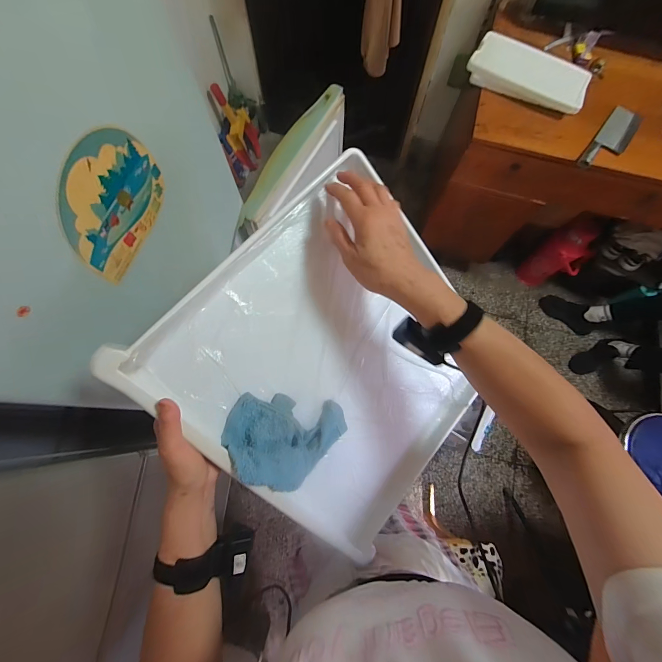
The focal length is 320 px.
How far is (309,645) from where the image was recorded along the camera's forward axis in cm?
28.4

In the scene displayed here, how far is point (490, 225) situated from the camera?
1.289 m

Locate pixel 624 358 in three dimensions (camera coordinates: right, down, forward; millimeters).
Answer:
(1326, 125, 1432)

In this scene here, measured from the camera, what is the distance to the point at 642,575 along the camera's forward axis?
214 millimetres

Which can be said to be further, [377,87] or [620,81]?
[377,87]

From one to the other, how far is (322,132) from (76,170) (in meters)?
0.797

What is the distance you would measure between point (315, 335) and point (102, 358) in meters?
0.241

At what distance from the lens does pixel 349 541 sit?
0.454 metres

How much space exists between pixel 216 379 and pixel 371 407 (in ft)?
0.749

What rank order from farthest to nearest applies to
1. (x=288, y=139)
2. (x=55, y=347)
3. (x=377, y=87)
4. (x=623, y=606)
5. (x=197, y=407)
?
(x=377, y=87)
(x=288, y=139)
(x=55, y=347)
(x=197, y=407)
(x=623, y=606)

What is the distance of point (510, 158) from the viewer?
1.012 meters

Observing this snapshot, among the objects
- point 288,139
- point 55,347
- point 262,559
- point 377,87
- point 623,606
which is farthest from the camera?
point 377,87

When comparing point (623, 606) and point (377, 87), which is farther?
point (377, 87)

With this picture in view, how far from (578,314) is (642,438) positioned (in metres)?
0.716

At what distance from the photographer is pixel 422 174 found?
1706 mm

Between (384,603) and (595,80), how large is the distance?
1.501 metres

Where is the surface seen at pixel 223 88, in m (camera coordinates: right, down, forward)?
(-0.519, -1.173, 1.535)

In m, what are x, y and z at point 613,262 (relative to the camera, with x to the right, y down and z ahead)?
(1.248, -0.304, 1.401)

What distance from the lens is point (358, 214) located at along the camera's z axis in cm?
34.9

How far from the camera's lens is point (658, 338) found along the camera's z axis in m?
1.430

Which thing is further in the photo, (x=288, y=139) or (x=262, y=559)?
(x=262, y=559)

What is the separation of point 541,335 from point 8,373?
6.089 ft

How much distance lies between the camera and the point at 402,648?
0.857 ft
